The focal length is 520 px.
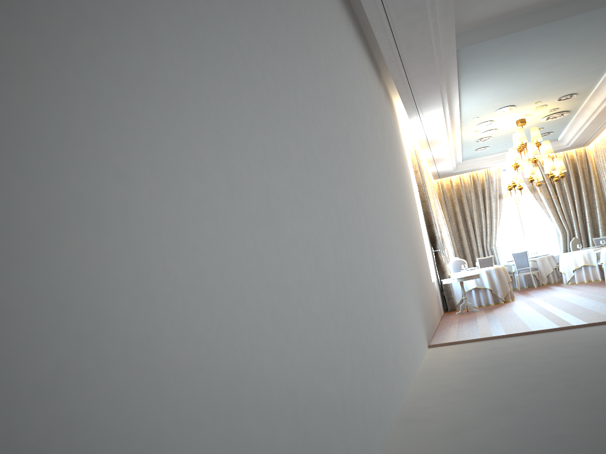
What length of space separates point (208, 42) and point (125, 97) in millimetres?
710

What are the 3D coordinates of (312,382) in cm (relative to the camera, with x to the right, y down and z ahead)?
(4, 68, 230)

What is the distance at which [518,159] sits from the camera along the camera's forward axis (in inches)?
499

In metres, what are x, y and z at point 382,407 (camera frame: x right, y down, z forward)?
(0.54, 1.23, 3.58)

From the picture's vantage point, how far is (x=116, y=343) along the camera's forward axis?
3.71 ft

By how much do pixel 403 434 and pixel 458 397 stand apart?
94cm

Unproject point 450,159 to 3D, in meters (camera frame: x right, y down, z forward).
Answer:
(4.29, -1.97, 15.23)

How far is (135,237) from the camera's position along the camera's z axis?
1273 millimetres

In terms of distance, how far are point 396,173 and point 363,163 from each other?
125 inches

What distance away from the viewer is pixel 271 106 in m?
2.57

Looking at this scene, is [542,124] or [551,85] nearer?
[551,85]

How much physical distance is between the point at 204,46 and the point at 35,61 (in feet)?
3.03

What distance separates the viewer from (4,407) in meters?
0.84

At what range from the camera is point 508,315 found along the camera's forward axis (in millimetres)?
9125

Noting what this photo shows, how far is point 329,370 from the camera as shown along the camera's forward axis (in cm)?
259

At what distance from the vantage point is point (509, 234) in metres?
23.9

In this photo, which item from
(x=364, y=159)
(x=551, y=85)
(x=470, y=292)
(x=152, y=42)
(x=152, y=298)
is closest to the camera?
(x=152, y=298)

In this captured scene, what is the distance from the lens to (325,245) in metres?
3.01

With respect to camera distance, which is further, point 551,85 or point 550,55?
point 551,85

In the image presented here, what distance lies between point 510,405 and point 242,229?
285 cm

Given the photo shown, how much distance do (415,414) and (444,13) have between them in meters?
5.20

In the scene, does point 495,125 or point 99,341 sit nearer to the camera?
point 99,341

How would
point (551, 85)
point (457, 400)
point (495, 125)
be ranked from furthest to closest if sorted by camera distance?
point (495, 125)
point (551, 85)
point (457, 400)
